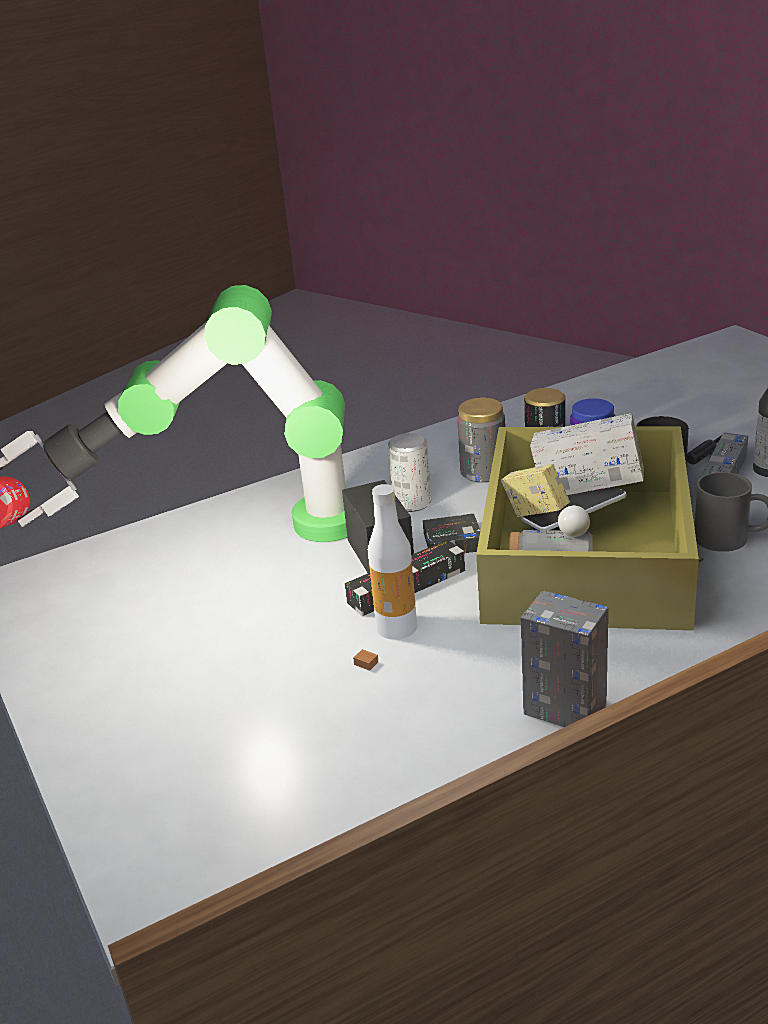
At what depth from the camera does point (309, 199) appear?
5.517 metres

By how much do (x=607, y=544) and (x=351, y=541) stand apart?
0.411 metres

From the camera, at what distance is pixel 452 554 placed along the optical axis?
1.698m

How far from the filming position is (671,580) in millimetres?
1510

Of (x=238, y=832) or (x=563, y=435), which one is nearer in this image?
(x=238, y=832)

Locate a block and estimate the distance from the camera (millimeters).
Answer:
(365, 659), 1532 millimeters

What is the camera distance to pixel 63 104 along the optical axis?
4531mm

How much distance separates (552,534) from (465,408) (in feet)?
1.180

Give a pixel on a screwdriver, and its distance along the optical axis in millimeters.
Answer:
(702, 451), 1953 millimeters

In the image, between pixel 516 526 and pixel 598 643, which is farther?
pixel 516 526

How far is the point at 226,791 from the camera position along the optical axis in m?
1.352

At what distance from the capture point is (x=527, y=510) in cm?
172.2

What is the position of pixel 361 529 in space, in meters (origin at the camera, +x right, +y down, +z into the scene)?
(-0.035, 0.027, 1.708)

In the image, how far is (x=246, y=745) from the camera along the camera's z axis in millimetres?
1420

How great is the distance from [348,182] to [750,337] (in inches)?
128.72

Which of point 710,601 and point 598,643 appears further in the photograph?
point 710,601

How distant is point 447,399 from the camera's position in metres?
4.499

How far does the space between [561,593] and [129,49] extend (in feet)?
13.146

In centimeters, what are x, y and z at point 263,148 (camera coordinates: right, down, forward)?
(-59.3, -179.0, 543.2)
